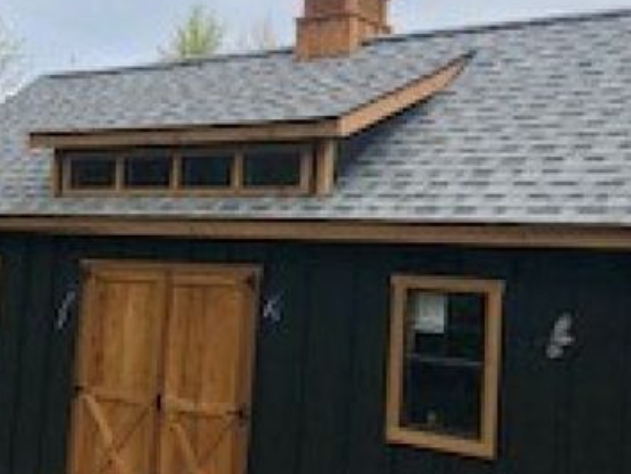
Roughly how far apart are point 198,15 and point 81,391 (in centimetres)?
2769

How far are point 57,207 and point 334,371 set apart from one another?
372 cm

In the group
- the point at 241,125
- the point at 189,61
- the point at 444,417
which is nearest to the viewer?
the point at 444,417

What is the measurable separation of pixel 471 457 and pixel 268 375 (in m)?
2.04

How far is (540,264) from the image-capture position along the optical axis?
8.05 metres

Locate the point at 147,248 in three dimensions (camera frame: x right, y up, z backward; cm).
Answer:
(-156, -11, -1047)

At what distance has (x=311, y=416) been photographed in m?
9.17

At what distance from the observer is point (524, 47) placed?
1098 cm

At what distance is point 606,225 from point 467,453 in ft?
6.56

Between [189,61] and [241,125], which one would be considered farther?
[189,61]

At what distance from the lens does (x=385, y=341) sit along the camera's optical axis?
8.75 meters

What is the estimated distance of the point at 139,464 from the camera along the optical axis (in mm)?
10286

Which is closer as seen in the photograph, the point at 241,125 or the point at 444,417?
the point at 444,417

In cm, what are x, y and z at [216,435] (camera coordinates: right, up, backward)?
(-86, -173, -980)

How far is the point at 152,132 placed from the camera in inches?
416

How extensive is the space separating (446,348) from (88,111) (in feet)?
22.4

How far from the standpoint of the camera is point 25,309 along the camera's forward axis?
1144cm

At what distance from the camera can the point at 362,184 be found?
9.40 m

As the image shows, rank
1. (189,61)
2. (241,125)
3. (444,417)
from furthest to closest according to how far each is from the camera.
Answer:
(189,61)
(241,125)
(444,417)

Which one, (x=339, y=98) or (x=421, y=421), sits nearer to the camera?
(x=421, y=421)

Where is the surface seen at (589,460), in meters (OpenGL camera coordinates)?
(1.88, -1.53, -7.72)

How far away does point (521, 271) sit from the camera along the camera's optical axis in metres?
8.13

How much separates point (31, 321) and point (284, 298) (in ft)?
10.7
